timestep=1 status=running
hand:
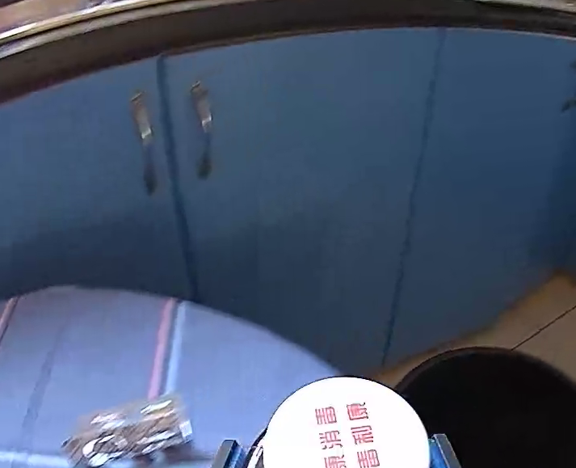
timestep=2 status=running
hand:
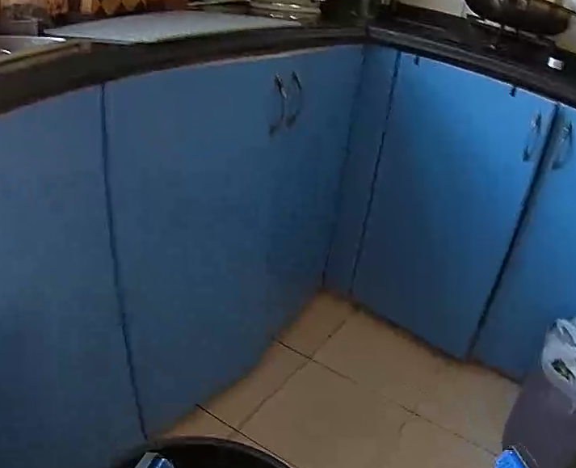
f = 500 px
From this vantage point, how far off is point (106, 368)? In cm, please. 76.2 centimeters.
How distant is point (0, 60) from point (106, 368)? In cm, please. About 50.5 centimeters apart.
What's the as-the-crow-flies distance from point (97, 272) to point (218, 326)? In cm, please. Roughly 37.1 centimeters in a straight line.
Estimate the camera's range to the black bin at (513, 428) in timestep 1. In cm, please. It's about 44.2 centimeters away.
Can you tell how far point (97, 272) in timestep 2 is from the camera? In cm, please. Maybe 68.2 centimeters.
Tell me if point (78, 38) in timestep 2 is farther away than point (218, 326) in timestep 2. No
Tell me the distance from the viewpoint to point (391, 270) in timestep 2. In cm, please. That's 130.0 centimeters.
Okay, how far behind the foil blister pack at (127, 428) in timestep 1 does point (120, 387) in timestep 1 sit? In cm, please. About 5.8 centimeters.
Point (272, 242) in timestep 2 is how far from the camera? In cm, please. I'd estimate 106.2 centimeters.
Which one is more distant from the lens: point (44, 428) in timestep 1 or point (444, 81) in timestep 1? Point (444, 81) in timestep 1 sits farther back.
